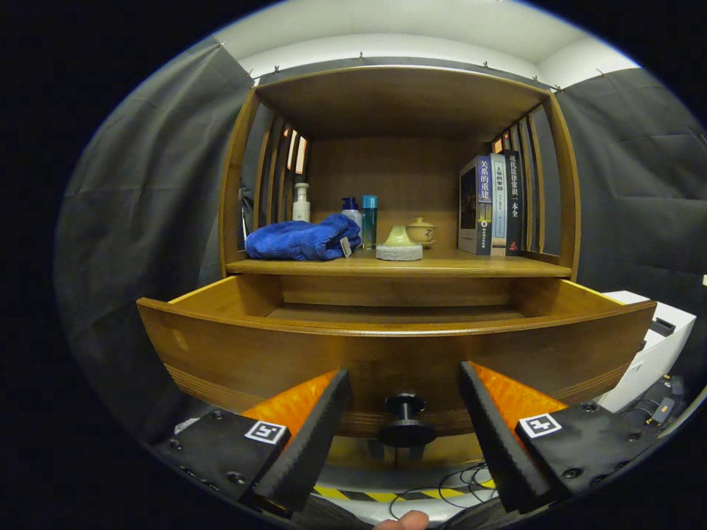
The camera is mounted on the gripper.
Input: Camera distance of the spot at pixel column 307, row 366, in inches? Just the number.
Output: 5.6
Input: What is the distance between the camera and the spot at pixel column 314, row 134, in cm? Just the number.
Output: 59.3
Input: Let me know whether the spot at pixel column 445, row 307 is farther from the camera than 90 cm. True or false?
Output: False.
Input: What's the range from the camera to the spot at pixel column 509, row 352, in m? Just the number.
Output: 0.121
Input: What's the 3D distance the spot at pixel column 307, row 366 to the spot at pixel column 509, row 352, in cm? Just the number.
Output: 13.2
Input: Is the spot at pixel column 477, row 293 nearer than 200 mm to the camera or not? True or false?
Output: False.
